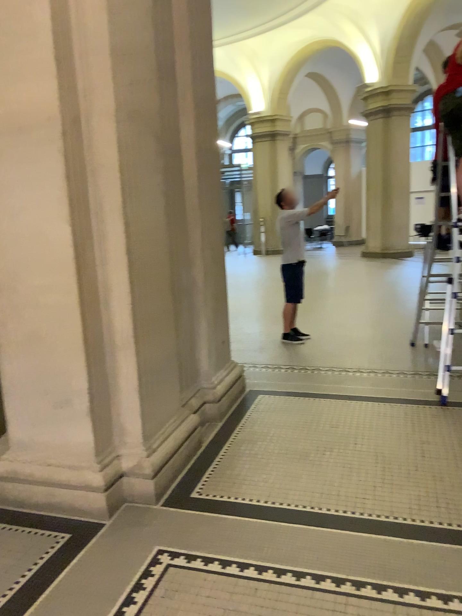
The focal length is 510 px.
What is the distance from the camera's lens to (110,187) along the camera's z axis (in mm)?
2553

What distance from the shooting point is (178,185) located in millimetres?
3420

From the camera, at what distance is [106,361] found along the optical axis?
267cm

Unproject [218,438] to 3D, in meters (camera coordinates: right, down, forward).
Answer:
(-0.09, 0.89, 3.44)

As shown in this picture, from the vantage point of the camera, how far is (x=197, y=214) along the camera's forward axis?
11.9 ft

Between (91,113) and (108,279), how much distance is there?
0.82 metres

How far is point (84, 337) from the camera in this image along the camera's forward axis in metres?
2.57

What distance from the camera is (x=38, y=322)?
259cm

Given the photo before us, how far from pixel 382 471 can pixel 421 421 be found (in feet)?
2.62

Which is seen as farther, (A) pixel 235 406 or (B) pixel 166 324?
(A) pixel 235 406

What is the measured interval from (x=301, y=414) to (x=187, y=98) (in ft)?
7.77

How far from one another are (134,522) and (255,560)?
670 millimetres

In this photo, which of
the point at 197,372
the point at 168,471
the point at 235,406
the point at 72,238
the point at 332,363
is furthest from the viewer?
the point at 332,363

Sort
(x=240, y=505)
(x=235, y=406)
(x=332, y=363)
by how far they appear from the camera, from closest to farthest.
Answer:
(x=240, y=505)
(x=235, y=406)
(x=332, y=363)

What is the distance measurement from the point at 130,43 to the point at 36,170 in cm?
80

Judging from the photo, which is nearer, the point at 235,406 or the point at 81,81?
the point at 81,81

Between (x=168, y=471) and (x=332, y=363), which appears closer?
(x=168, y=471)

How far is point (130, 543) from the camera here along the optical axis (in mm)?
2371

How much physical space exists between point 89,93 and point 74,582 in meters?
2.22

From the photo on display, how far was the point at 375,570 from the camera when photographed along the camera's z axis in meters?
2.12

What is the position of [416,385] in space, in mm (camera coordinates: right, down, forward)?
(1521, 650, 4219)

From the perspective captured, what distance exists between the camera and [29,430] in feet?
8.95

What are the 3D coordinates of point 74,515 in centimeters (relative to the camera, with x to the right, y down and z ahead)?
(-80, 106, 261)
